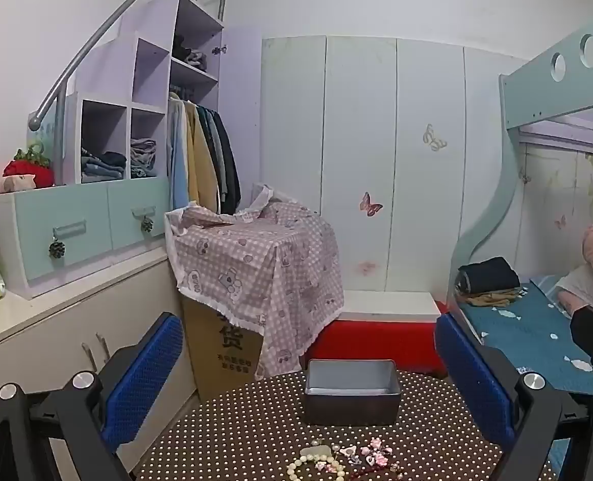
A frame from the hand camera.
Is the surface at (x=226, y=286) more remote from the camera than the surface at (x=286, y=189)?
no
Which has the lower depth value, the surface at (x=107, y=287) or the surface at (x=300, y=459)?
the surface at (x=300, y=459)
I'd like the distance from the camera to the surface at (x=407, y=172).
1.61 meters
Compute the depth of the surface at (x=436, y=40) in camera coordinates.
1.41 meters
